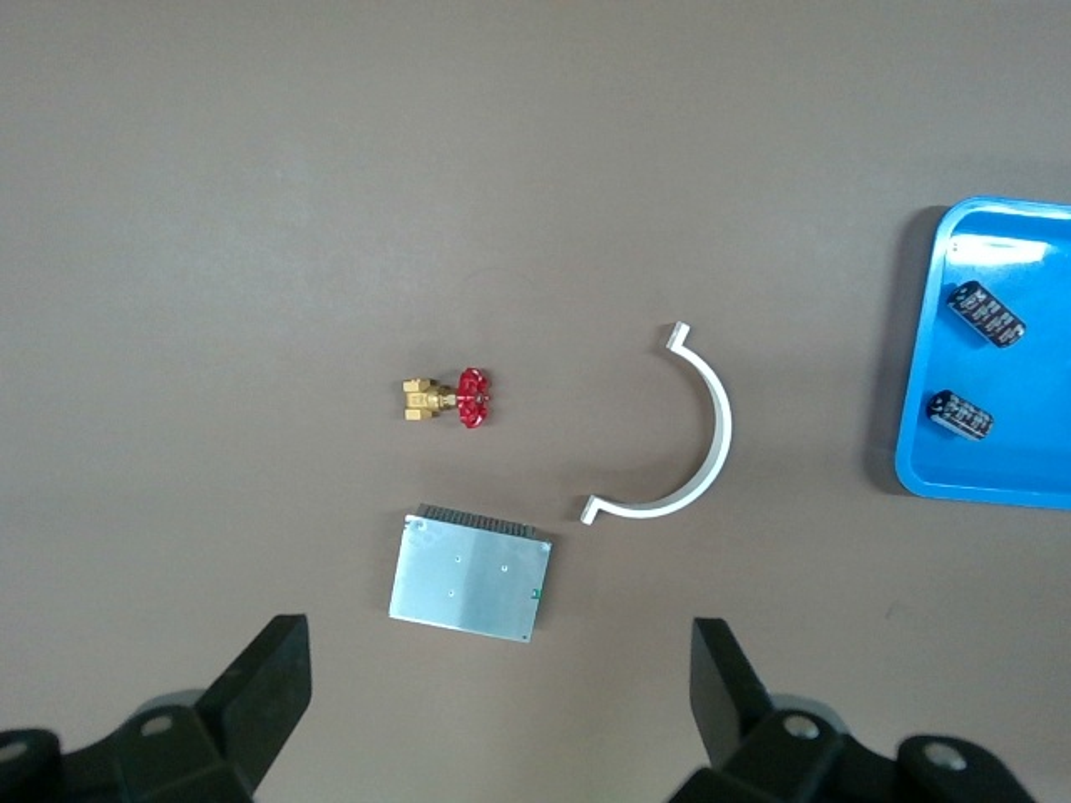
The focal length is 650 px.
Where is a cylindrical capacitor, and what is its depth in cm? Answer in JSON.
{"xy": [973, 301], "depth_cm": 55.8}
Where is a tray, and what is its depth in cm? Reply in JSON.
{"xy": [1006, 243], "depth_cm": 57.4}
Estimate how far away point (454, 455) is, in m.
0.597
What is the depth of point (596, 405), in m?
0.592
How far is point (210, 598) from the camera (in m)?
0.613
